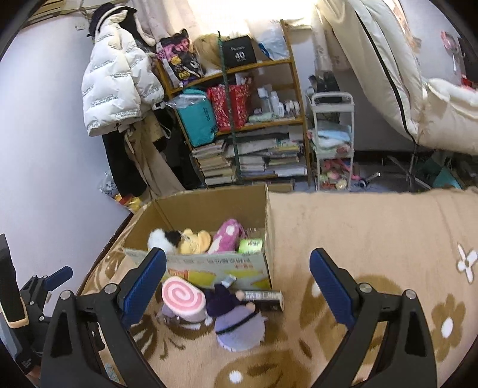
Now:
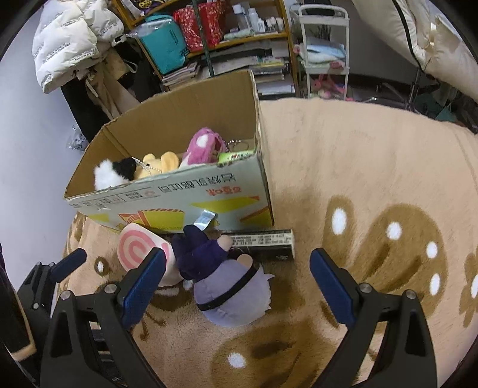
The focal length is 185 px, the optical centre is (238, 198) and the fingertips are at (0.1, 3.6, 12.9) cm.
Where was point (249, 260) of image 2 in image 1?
[253, 306]
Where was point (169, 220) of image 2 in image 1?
[203, 279]
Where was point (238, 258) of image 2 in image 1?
[247, 304]
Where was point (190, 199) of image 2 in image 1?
[221, 268]
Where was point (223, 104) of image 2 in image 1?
[246, 204]
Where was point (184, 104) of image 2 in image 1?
[218, 199]
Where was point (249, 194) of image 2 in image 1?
[258, 270]
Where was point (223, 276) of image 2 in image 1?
[236, 313]
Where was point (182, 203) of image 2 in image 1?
[215, 269]
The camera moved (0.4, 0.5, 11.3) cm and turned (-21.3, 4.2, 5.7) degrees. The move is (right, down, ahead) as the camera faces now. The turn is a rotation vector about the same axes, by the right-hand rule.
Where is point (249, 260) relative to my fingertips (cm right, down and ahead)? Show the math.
In image 1: (253, 306)
Lens distortion: too large to triangulate
Depth: about 14.7 cm
Right of the camera: about 0.9 cm
Down from the camera: about 5.1 cm
From the fingertips = (right, down, depth) - fingertips = (0.9, 5.1, 14.7) - (0.1, 3.6, 12.9) = (0.8, 1.5, 1.8) cm
If I closed now, would that point be between the fingertips? no
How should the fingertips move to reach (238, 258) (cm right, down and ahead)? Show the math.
In image 1: (247, 304)
Lens distortion: too large to triangulate
Depth: about 15.0 cm
Right of the camera: about 0.1 cm
Down from the camera: about 5.1 cm
From the fingertips = (right, down, depth) - fingertips = (0.1, 5.1, 15.0) - (0.1, 3.6, 12.9) = (0.0, 1.5, 2.1) cm
If I closed now, would that point be between the fingertips? no
